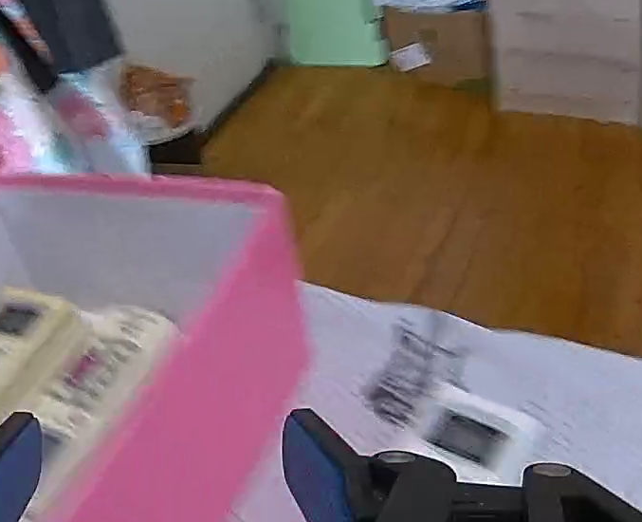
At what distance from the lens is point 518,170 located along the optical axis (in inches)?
71.02

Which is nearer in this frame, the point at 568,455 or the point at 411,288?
the point at 568,455

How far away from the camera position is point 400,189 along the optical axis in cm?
181.5

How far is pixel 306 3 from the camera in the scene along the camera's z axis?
7.847 feet

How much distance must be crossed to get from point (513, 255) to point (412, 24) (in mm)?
923

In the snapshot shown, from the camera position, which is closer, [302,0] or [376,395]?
[376,395]

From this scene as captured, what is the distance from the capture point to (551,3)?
5.784 feet

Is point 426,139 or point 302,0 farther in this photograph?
point 302,0

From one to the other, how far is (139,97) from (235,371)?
155.1 cm

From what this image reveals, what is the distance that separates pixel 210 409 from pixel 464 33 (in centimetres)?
197.5

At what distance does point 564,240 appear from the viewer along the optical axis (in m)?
1.564

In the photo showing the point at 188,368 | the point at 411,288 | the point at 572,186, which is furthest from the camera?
the point at 572,186

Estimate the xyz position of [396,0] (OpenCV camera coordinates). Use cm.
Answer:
(26.0, -79.2, 208.3)

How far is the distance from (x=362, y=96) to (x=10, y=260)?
1.938 m

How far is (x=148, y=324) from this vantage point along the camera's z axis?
0.404 metres

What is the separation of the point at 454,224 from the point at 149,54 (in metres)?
0.958

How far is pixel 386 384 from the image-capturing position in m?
0.368

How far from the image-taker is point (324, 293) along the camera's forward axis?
42.9 centimetres

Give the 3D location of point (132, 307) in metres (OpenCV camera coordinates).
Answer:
(-0.114, 0.029, 0.418)

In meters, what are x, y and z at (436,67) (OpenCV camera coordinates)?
(0.383, -0.602, 2.177)

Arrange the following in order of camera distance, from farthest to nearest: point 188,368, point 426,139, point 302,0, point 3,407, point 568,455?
1. point 302,0
2. point 426,139
3. point 3,407
4. point 568,455
5. point 188,368

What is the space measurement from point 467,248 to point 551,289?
0.755 feet

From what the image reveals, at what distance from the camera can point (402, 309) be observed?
0.410m
